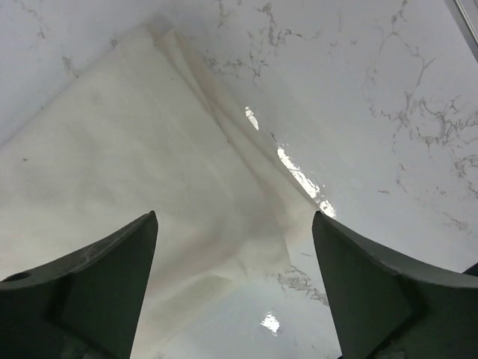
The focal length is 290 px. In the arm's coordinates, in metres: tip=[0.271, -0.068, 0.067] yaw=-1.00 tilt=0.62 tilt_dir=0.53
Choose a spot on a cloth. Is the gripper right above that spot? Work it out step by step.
Cloth: at (145, 134)
Spot straight below the gripper: (231, 189)
Error right in the image: about -0.057 m
Error up in the image: about 0.039 m
Image right, in the arm's axes = (cos(yaw), sin(yaw)) = (cos(-1.00), sin(-1.00)) = (0.540, -0.841)
Image up, in the arm's axes = (-sin(yaw), cos(yaw)) = (0.841, 0.540)
Move = error right * image right + error up * image up = -0.057 * (0.540, -0.841) + 0.039 * (0.841, 0.540) = (0.002, 0.069) m
Target = tip + move = (0.271, -0.068) + (0.002, 0.069) = (0.273, 0.001) m
Length of the move = sqrt(0.002^2 + 0.069^2) = 0.069 m
Lined up (within 0.02 m)? 0.069 >= 0.02, so no
